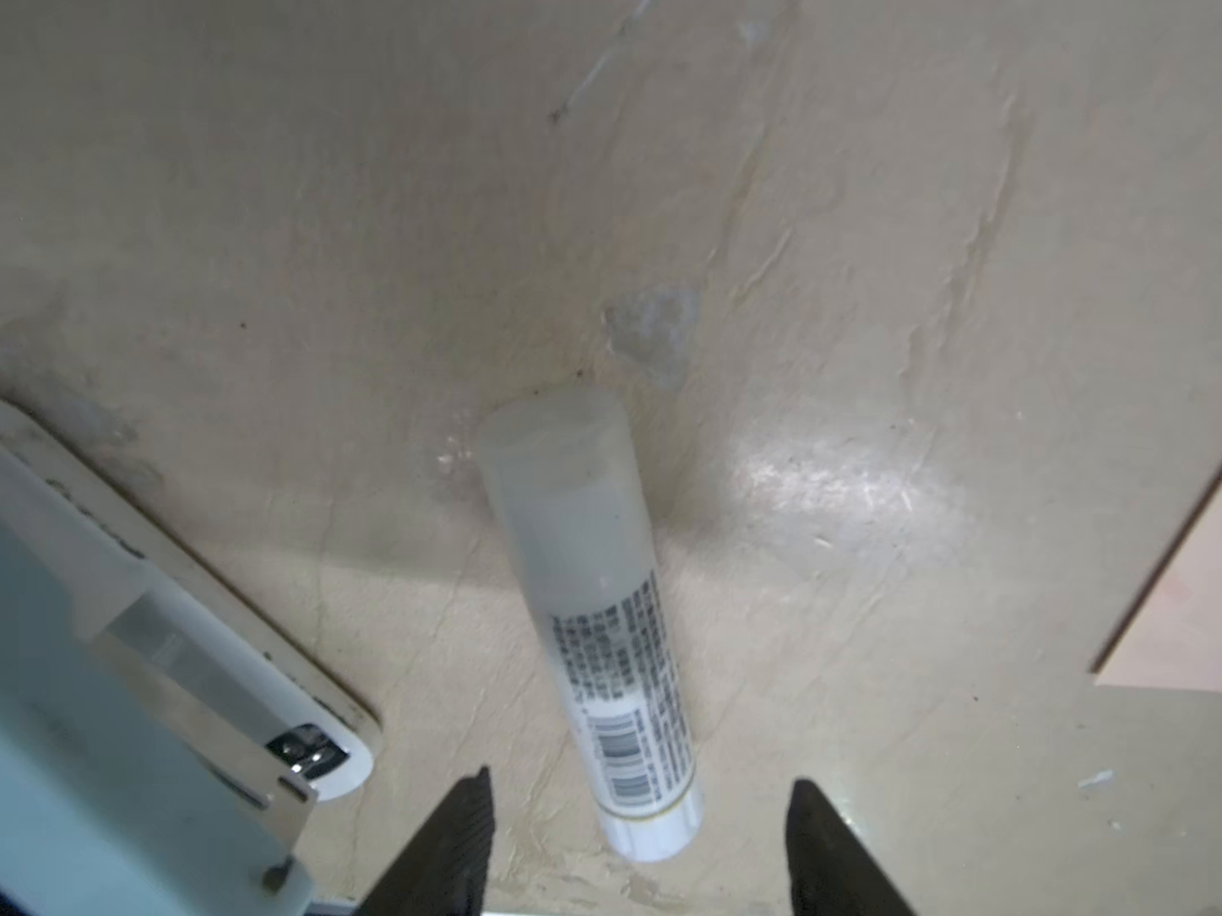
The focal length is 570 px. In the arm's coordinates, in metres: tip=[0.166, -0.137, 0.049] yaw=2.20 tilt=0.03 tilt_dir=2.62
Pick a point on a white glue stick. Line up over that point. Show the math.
White glue stick: pixel (557, 462)
Spot straight below the gripper: (628, 740)
Offset right in the image ≈ -0.010 m
Offset up in the image ≈ 0.053 m
Image right, in the arm's axes = (cos(yaw), sin(yaw)) = (cos(2.20), sin(2.20)) = (-0.589, 0.808)
Image up, in the arm's axes = (-sin(yaw), cos(yaw)) = (-0.808, -0.589)
Move = offset right × image right + offset up × image up = -0.010 × (-0.589, 0.808) + 0.053 × (-0.808, -0.589) = (-0.037, -0.039) m
Target = tip + move = (0.166, -0.137) + (-0.037, -0.039) = (0.129, -0.176) m
Distance to move = √((-0.037)² + (-0.039)²) = 0.054 m
Already lined up (within 0.02 m)? 0.054 ≥ 0.02, so no
